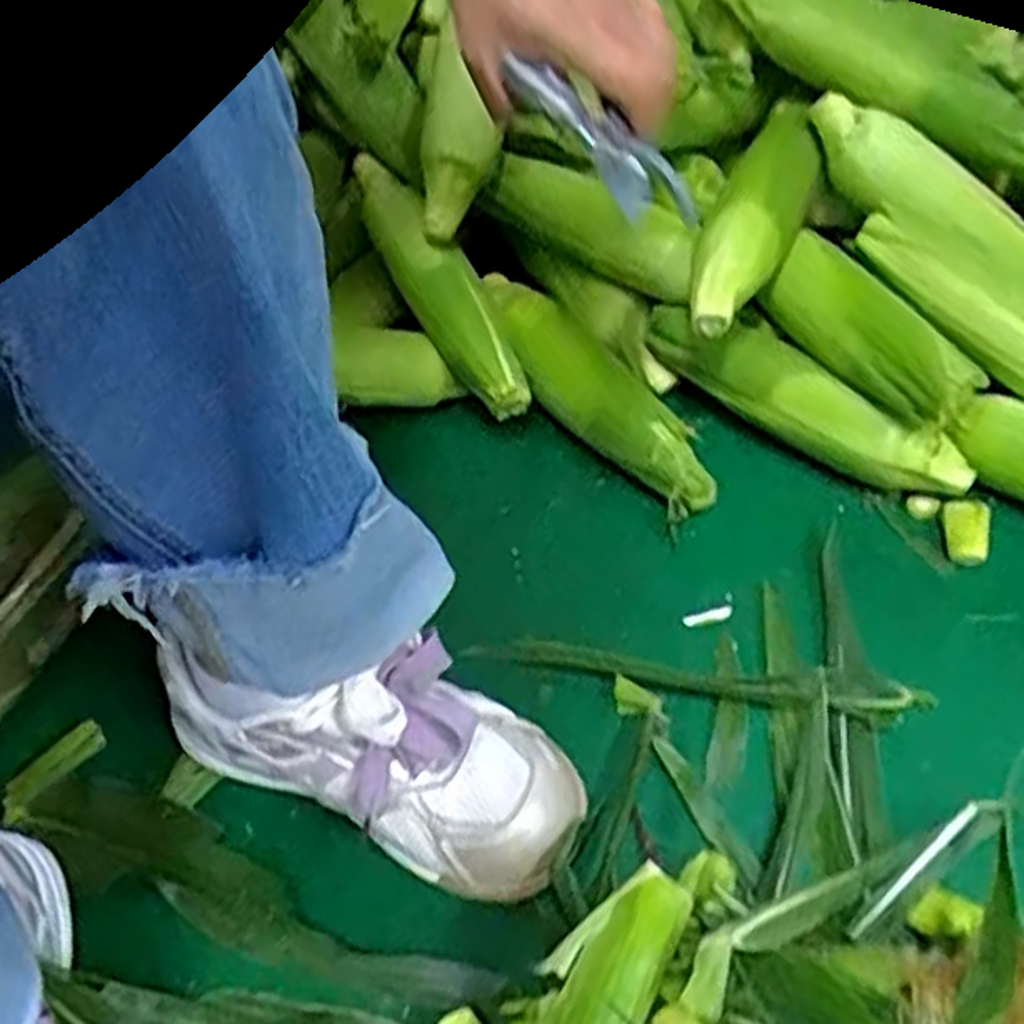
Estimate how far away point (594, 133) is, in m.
0.460
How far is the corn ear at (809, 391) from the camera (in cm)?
66.7
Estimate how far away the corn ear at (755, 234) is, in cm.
65.8
